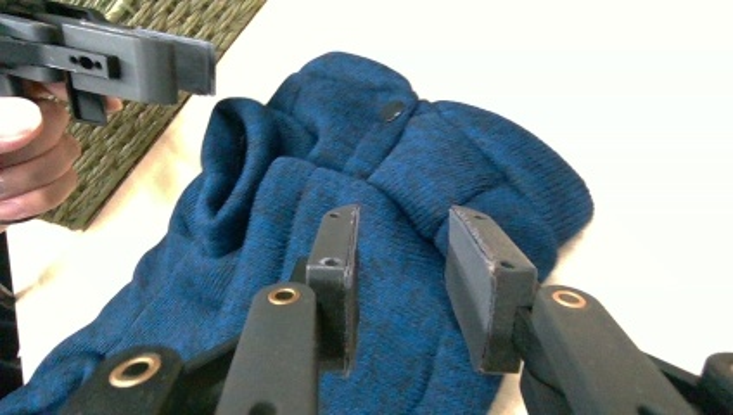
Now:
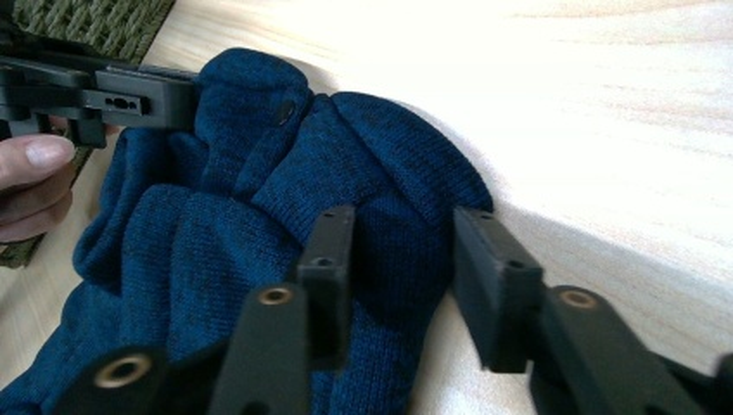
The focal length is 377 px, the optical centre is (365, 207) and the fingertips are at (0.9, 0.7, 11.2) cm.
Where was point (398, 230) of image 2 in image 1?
[517, 217]
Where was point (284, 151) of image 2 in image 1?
[393, 143]
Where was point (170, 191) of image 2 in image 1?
[296, 163]
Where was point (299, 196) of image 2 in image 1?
[421, 178]
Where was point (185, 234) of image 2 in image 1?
[310, 201]
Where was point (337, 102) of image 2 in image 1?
[441, 109]
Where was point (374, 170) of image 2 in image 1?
[489, 167]
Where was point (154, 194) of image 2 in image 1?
[283, 164]
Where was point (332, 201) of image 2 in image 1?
[454, 185]
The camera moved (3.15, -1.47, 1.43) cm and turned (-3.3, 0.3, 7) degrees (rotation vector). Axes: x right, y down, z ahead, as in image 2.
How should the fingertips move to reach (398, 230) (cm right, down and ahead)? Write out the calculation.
In image 1: (517, 217)
Lens distortion: small
Without the rotation = (517, 217) rotated by (3.3, -0.3, -7) degrees = (514, 177)
Parallax in x = 514 − 398 = 116 px
Pixels from centre = 514 − 365 = 149 px
Depth = (focal length × move right − pixels from centre × move ahead) / parallax = (377 × 3.15 − 149 × 1.43) / 116 = (1187.55 − 213.07) / 116 = 974.48 / 116 = 8.4 cm
Right of the camera = (x − centre x) × depth / focal length = (398 − 365) × 8.4 / 377 = 0.7 cm
Down from the camera = (y − centre y) × depth / focal length = (230 − 207) × 8.4 / 377 = 0.5 cm
From the fingertips = (right, down, depth) − fingertips = (0.7, 0.5, 8.4) − (0.9, 0.7, 11.2) = (-0.2, -0.2, -2.8) cm
Between the fingers? maybe
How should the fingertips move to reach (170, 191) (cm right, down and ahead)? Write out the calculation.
In image 1: (296, 163)
Lens distortion: small
Without the rotation = (296, 163) rotated by (3.3, -0.3, -7) degrees = (287, 150)
Parallax in x = 287 − 170 = 117 px
Pixels from centre = 287 − 365 = -78 px
Depth = (focal length × move right − pixels from centre × move ahead) / parallax = (377 × 3.15 − (-78) × 1.43) / 117 = (1187.55 − (-111.54)) / 117 = 1299.09 / 117 = 11.1 cm
Right of the camera = (x − centre x) × depth / focal length = (170 − 365) × 11.1 / 377 = -5.7 cm
Down from the camera = (y − centre y) × depth / focal length = (191 − 207) × 11.1 / 377 = -0.5 cm
From the fingertips = (right, down, depth) − fingertips = (-5.7, -0.5, 11.1) − (0.9, 0.7, 11.2) = (-6.6, -1.2, -0.1) cm
Between the fingers? no
